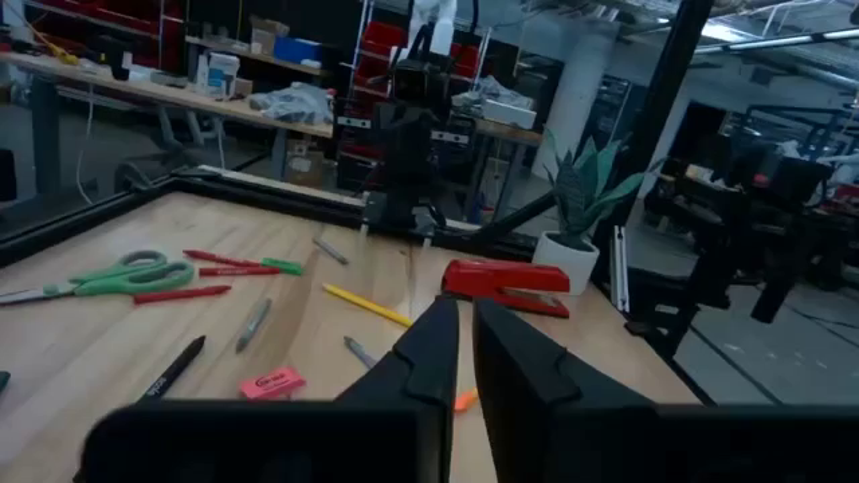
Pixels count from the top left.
Q1. Which way should the gripper move sideways to back away from the pink eraser, right or left, from the camera's view?
A1. right

Q2. To put the pink eraser dead centre, is aiming the camera a bit more to the right the correct fix?
A2. no

